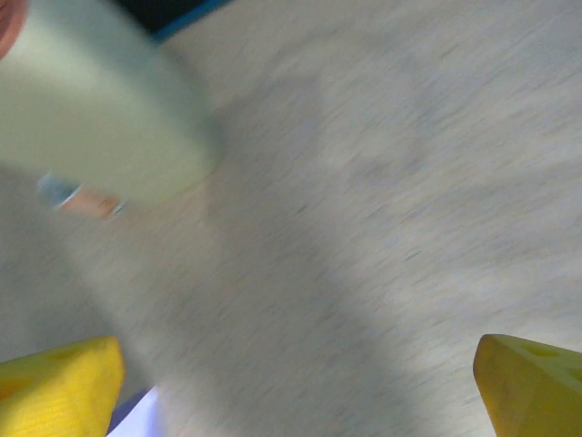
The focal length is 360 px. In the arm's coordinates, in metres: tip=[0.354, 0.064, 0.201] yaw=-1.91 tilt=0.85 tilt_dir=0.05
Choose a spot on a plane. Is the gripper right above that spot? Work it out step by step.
Plane: pixel (135, 421)
Going straight down, the gripper lands at: (401, 341)
Error right in the image ≈ -0.244 m
Error up in the image ≈ -0.070 m
Image right, in the arm's axes = (cos(yaw), sin(yaw)) = (cos(-1.91), sin(-1.91)) = (-0.333, -0.943)
Image up, in the arm's axes = (-sin(yaw), cos(yaw)) = (0.943, -0.333)
Move = error right × image right + error up × image up = -0.244 × (-0.333, -0.943) + (-0.070) × (0.943, -0.333) = (0.015, 0.253) m
New position = tip + move = (0.354, 0.064) + (0.015, 0.253) = (0.369, 0.317) m
Distance to move = √(0.015² + 0.253²) = 0.253 m
Lined up (within 0.02 m)? 0.253 ≥ 0.02, so no
